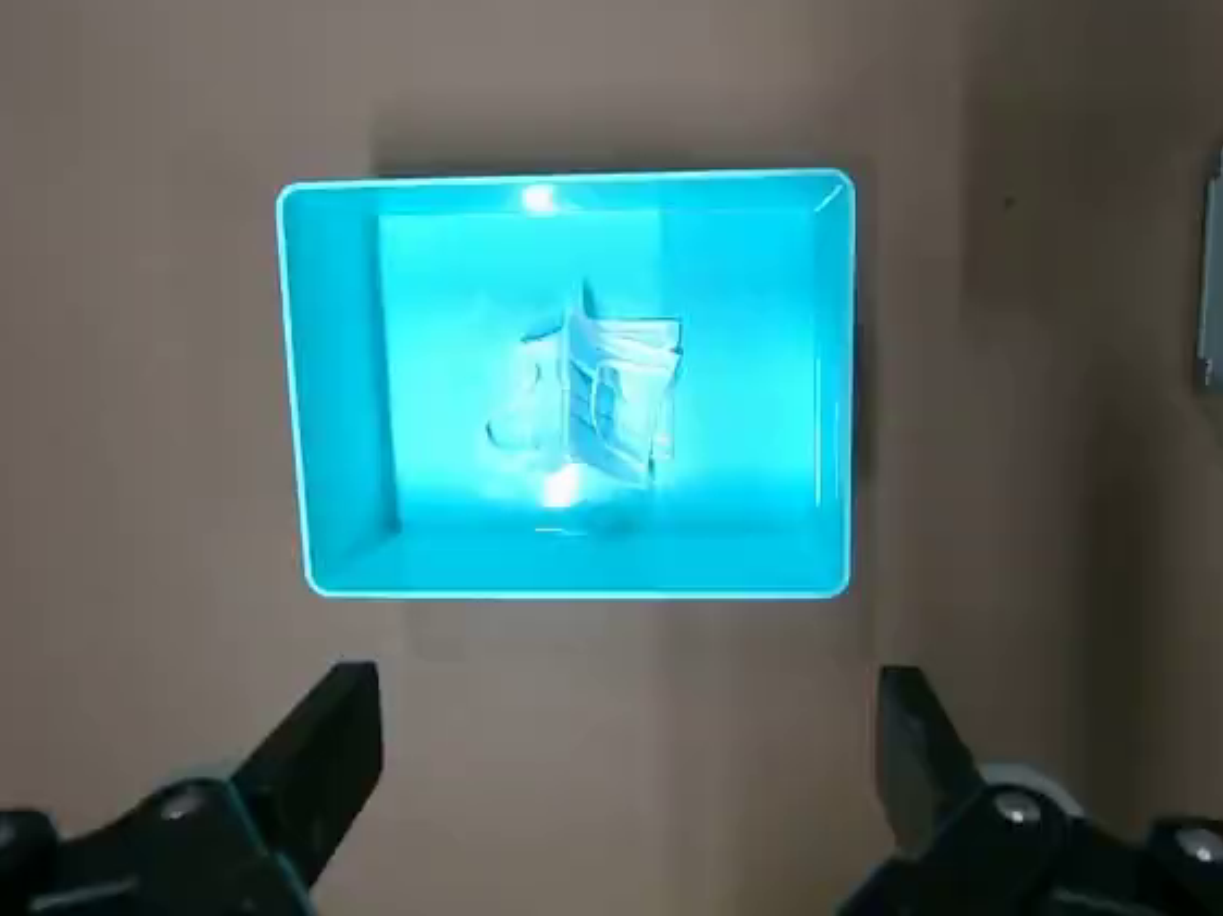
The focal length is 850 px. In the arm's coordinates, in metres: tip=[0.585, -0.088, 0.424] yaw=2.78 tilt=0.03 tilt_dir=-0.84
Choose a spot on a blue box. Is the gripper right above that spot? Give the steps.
Blue box: at (571, 384)
Where the gripper would land: (692, 409)
Offset right in the picture: about -0.080 m
Offset up in the picture: about 0.019 m
Picture right, in the arm's axes = (cos(yaw), sin(yaw)) = (cos(2.78), sin(2.78)) = (-0.935, 0.354)
Picture up, in the arm's axes = (-sin(yaw), cos(yaw)) = (-0.354, -0.935)
Move = offset right * picture right + offset up * picture up = -0.080 * (-0.935, 0.354) + 0.019 * (-0.354, -0.935) = (0.068, -0.046) m
New position = tip + move = (0.585, -0.088) + (0.068, -0.046) = (0.653, -0.134) m
Distance to move = sqrt(0.068^2 + (-0.046)^2) = 0.082 m
Lined up (within 0.02 m)? 0.082 >= 0.02, so no
